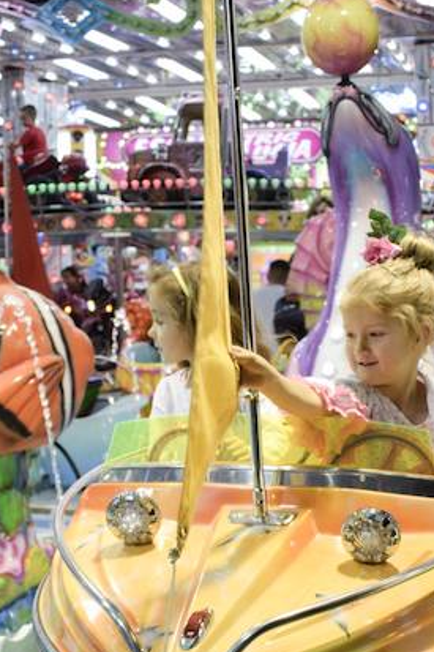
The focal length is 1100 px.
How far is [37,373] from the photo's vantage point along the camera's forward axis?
14.4 feet

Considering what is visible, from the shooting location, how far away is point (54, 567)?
266 cm

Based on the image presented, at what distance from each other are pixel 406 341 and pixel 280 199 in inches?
315

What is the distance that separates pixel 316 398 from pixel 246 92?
52.9ft

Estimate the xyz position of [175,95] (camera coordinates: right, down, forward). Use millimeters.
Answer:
(-645, -3651, 18249)

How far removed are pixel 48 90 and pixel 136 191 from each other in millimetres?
7107

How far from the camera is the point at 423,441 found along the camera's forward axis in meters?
2.62

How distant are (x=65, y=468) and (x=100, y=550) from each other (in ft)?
15.5

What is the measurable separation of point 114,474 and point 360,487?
67 centimetres

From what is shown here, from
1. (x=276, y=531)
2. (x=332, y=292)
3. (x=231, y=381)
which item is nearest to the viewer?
(x=231, y=381)

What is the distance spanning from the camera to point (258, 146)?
18.1 metres

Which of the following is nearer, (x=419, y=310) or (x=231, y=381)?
(x=231, y=381)

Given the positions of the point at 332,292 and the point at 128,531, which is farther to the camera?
the point at 332,292

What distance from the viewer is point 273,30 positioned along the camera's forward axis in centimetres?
1476

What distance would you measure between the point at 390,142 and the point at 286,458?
6.79 feet

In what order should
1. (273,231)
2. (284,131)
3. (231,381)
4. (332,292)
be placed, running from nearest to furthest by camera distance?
(231,381)
(332,292)
(273,231)
(284,131)

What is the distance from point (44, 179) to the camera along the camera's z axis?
35.1 feet

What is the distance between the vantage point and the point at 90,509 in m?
2.78

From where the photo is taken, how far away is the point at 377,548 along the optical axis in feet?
7.15

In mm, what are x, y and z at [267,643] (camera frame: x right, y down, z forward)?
(91, 576, 1961)

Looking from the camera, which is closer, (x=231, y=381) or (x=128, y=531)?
(x=231, y=381)

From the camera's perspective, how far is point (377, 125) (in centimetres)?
439

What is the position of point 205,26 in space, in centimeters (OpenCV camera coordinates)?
(-2, -47, 181)
